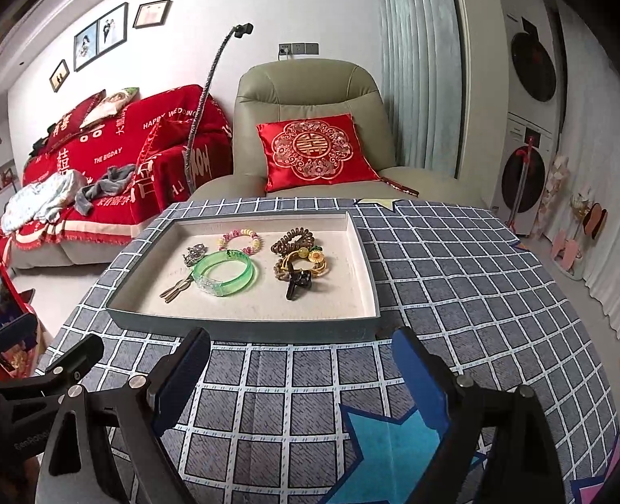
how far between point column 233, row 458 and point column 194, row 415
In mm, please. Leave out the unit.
50

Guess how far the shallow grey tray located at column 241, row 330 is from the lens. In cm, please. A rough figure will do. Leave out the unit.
21

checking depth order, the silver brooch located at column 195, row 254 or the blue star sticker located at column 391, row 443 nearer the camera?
blue star sticker

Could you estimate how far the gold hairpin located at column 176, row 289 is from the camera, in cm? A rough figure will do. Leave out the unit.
27

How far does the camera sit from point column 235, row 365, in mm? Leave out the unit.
198

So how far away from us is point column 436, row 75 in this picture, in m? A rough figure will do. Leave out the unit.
0.73

